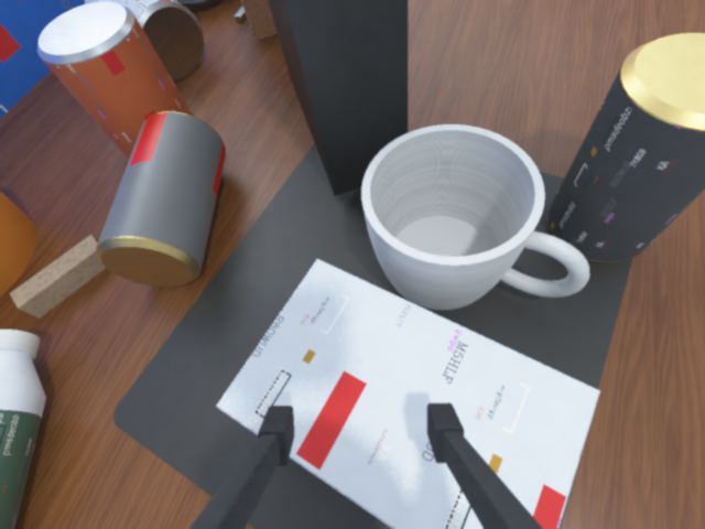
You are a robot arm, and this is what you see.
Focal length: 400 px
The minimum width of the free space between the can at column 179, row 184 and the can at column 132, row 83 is 10 mm.
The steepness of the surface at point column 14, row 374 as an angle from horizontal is 67 deg.
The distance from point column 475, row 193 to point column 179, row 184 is 205 mm.
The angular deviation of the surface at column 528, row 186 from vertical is 2 deg.
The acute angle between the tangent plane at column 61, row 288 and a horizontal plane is 90 deg.
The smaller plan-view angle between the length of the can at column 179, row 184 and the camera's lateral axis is 90 deg.
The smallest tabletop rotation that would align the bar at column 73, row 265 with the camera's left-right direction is 45 deg.
